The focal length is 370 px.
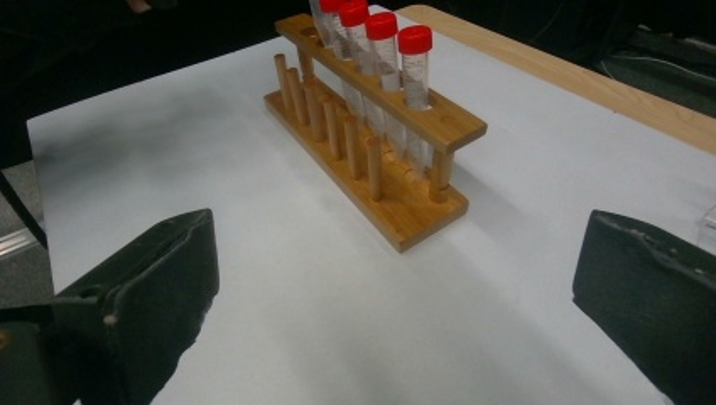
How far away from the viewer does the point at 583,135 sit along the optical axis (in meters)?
0.35

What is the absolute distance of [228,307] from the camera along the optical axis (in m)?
0.25

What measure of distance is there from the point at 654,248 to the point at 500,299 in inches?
7.38

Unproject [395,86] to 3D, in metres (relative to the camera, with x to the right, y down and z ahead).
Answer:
(0.028, -0.083, 0.264)

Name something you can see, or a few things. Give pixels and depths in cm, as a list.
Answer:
- rack (372, 142): 24.8 cm

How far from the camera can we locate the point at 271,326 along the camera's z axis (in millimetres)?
237

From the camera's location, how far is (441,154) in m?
0.24

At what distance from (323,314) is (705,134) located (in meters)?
0.42

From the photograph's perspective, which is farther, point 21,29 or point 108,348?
point 21,29

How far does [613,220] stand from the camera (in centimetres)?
7.6

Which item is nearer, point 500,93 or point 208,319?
point 208,319

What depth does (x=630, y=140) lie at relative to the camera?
339 millimetres

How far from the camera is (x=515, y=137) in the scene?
353 millimetres

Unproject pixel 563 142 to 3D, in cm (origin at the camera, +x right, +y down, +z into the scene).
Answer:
(19.3, -5.6, 34.3)

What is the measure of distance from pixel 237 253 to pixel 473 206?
18.9 cm

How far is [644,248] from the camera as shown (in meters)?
0.07

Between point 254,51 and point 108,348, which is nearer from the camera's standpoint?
point 108,348

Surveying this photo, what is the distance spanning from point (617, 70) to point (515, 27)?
54.7cm
